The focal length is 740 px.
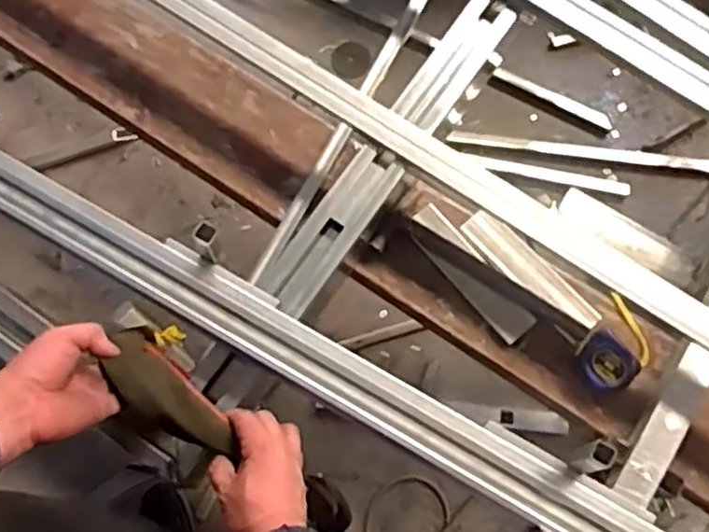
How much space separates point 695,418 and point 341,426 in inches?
30.63

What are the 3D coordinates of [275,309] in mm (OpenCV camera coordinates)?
(-83, 46, 782)

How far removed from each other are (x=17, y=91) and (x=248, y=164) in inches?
38.41

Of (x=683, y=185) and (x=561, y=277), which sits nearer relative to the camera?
(x=561, y=277)

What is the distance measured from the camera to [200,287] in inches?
30.73

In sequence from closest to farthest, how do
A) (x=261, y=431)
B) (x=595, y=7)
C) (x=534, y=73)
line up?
(x=261, y=431) → (x=595, y=7) → (x=534, y=73)

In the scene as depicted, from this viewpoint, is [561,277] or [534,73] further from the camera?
[534,73]

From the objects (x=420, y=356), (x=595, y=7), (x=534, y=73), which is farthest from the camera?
(x=534, y=73)

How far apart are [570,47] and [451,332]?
3.518 feet

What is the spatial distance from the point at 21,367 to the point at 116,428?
173mm

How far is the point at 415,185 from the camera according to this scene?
0.926 metres

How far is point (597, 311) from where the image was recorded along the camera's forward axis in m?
0.885

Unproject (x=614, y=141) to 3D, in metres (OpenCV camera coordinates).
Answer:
(0.581, -0.278, 1.649)

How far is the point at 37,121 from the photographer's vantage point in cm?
167.3

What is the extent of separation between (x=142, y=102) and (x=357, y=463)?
0.841 m

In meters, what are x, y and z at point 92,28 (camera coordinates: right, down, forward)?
(-0.348, -0.316, 0.998)

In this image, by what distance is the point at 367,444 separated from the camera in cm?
149.4

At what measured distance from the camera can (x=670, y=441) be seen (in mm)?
816

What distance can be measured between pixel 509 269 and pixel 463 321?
8.6 centimetres

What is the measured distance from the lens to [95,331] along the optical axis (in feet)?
2.230

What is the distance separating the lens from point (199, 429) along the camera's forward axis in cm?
71.1

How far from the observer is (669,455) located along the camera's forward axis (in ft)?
2.663
